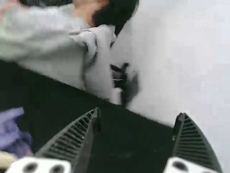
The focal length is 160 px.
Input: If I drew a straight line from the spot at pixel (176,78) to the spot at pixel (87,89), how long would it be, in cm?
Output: 50 centimetres
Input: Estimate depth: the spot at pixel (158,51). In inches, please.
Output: 40 inches
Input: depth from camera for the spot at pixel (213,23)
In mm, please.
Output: 731 millimetres
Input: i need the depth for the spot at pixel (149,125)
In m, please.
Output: 0.56 metres
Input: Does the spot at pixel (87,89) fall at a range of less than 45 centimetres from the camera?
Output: no
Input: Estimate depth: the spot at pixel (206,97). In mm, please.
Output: 666 millimetres
